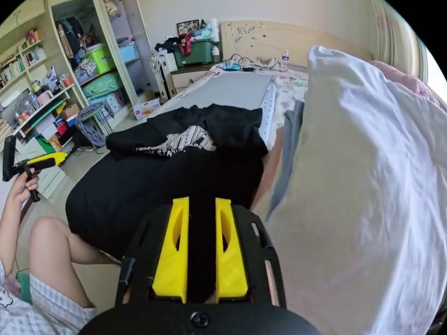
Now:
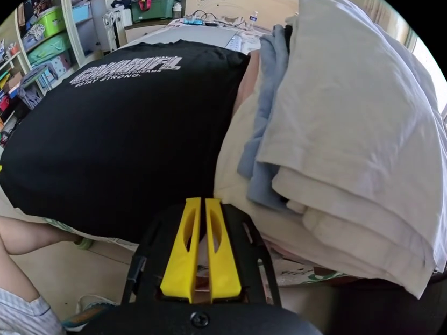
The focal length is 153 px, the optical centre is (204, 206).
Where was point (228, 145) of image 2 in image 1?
hidden
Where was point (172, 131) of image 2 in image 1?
[209, 216]
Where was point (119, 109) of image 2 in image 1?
[170, 189]
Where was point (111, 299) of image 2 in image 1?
hidden
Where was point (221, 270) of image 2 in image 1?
moved
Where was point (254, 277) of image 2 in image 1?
on the gripper
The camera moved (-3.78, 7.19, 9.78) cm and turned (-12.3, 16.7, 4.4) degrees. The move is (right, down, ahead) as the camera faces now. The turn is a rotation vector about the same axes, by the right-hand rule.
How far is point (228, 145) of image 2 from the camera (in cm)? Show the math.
Match in image 1: hidden, so can't triangulate
Depth ≈ 17.8 cm
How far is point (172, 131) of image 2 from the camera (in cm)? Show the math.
Match in image 1: (209, 216)
Lens distortion: too large to triangulate
Depth ≈ 22.2 cm
